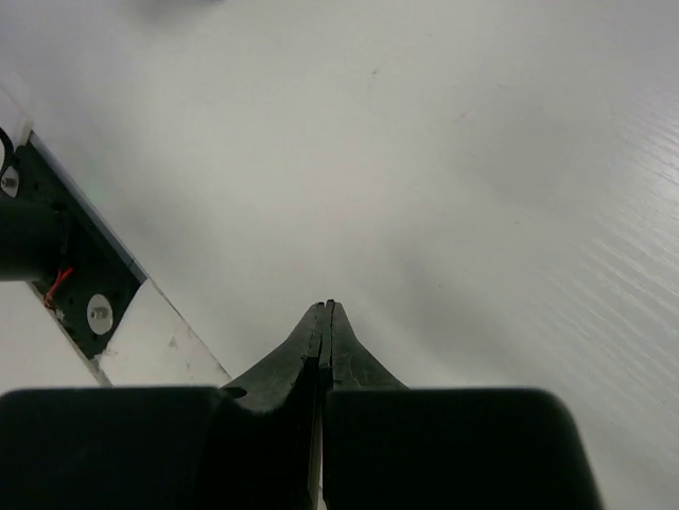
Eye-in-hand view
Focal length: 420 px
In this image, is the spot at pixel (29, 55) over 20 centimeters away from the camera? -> Yes.
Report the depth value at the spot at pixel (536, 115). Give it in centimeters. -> 17.8 centimeters.
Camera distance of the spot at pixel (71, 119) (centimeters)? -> 33.6 centimeters.
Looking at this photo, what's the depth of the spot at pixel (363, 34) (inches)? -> 8.5 inches.
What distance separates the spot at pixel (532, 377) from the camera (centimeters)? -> 17.6 centimeters.
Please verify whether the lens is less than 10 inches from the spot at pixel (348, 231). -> Yes.
